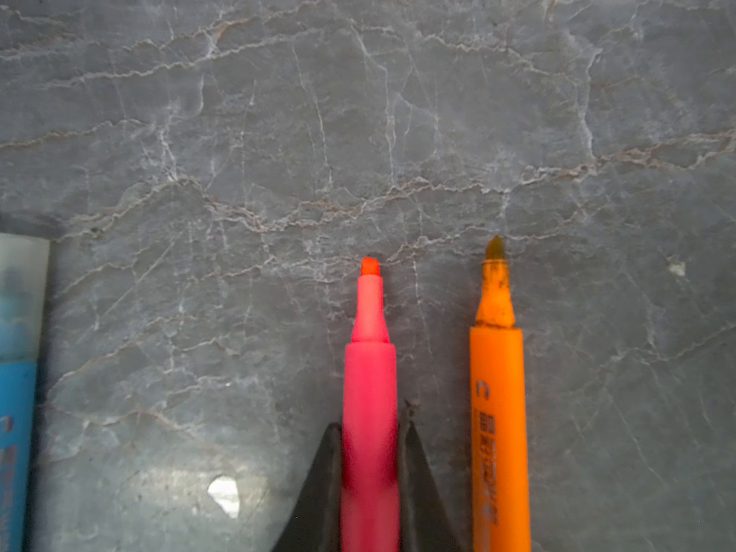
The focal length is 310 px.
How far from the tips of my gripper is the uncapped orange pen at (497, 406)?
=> 0.040m.
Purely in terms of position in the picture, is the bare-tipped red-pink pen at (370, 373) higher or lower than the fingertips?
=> Higher.
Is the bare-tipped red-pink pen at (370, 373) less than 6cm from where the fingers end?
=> Yes.
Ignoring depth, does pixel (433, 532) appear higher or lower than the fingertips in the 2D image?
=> Lower.
